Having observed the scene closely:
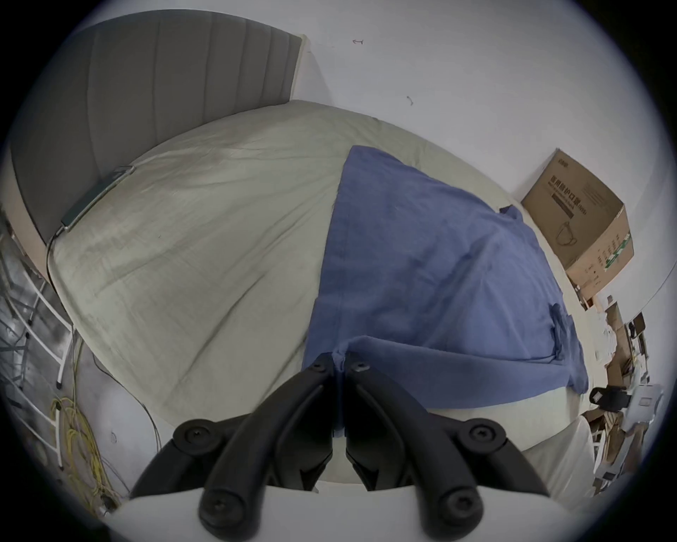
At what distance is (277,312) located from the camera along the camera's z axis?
0.138 meters

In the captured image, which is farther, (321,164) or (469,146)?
(469,146)

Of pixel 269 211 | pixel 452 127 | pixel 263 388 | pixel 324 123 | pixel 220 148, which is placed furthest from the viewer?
pixel 452 127

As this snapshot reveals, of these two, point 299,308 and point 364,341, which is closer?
point 364,341

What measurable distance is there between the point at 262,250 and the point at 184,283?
0.238 ft

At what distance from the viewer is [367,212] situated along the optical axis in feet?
0.784

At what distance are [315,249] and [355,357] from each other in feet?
0.365

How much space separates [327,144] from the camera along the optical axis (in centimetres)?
36.3

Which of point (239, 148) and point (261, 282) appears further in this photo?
point (239, 148)

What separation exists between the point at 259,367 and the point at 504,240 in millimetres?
459

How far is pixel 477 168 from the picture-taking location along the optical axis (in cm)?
85.4

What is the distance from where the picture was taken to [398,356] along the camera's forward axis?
123mm

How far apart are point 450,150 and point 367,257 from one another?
106.3cm

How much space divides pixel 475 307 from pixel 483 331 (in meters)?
0.030

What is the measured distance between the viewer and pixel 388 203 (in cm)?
26.6

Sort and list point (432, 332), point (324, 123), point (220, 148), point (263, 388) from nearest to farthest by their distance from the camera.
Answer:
point (263, 388) < point (432, 332) < point (220, 148) < point (324, 123)

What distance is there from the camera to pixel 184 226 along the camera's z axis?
0.159 meters

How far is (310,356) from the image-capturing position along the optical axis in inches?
4.91

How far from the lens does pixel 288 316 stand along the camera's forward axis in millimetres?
139

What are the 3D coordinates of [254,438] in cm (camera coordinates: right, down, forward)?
(-2.5, 4.9, 4.3)

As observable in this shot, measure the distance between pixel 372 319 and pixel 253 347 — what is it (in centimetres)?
9.3

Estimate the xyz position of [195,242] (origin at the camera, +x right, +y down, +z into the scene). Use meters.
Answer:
(-0.130, -0.026, 0.151)

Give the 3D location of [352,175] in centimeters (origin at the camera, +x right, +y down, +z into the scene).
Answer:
(2.2, -15.1, 29.0)
